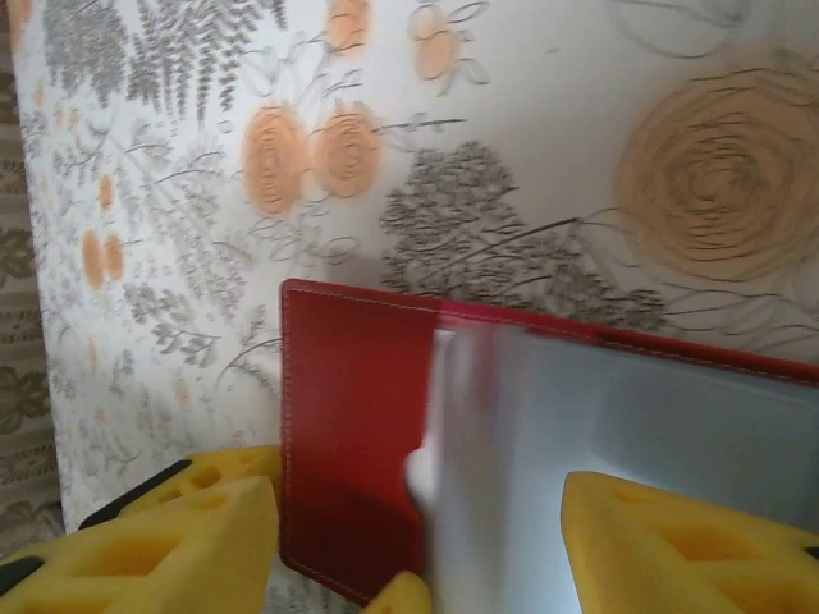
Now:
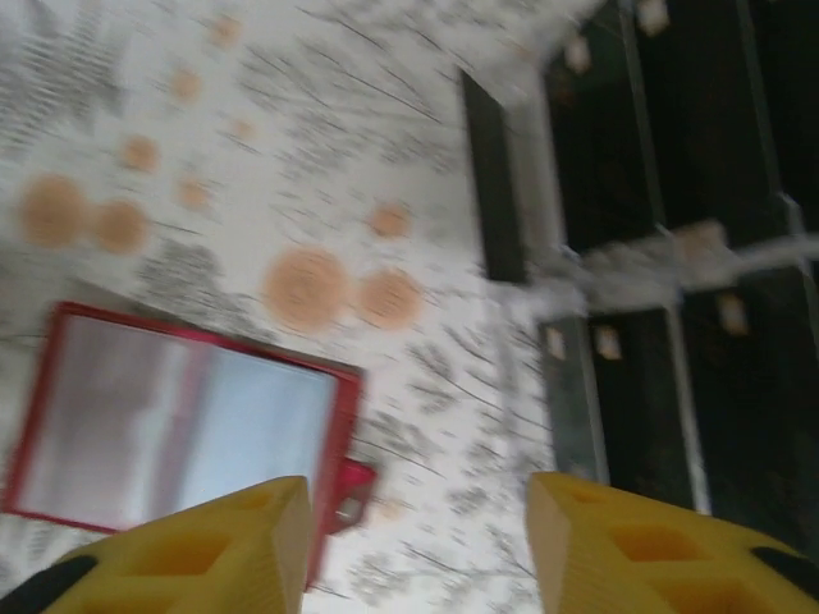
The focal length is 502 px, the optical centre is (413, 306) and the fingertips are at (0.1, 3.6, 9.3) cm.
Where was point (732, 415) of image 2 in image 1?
out of view
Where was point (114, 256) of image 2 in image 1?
[351, 202]
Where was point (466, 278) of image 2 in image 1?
out of view
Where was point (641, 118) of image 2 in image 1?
out of view
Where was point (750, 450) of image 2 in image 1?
out of view
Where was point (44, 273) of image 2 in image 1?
[281, 250]
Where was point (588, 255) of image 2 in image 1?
out of view
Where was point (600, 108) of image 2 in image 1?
out of view
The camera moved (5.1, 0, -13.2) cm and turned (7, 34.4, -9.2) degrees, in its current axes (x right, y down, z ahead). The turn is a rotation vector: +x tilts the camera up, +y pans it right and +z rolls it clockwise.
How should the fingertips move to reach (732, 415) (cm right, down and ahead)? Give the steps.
Match in image 1: out of view, so can't triangulate
Estimated depth ~ 14.9 cm
Right of the camera = (x - centre x) * depth / focal length = (732 - 413) * 14.9 / 502 = 9.5 cm
Down from the camera = (y - centre y) * depth / focal length = (415 - 306) * 14.9 / 502 = 3.2 cm
From the fingertips = (right, down, depth) - fingertips = (9.5, 3.2, 14.9) - (0.1, 3.6, 9.3) = (9.4, -0.4, 5.6) cm
Is that point where the fingertips would close? no
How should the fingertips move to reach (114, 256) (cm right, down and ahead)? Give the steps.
Match in image 1: (351, 202)
Lens distortion: small
Corrected for the turn = (351, 202) rotated by (-7, -34.4, 9.2) degrees = (-2, 205)
Disparity in x = -2 - 114 = -116 px
Pixels from centre = -2 - 413 = -415 px
Depth = (focal length * move right - pixels from centre * move ahead) / disparity = (502 * 5.1 - (-415) * (-13.2)) / (-116) = (2560.2 - 5478) / (-116) = -2917.8 / (-116) = 25.2 cm
Right of the camera ~ -15.2 cm
Down from the camera ~ -2.6 cm
From the fingertips = (right, down, depth) - fingertips = (-15.2, -2.6, 25.2) - (0.1, 3.6, 9.3) = (-15.3, -6.2, 15.9) cm
Is that point where the fingertips would close? no
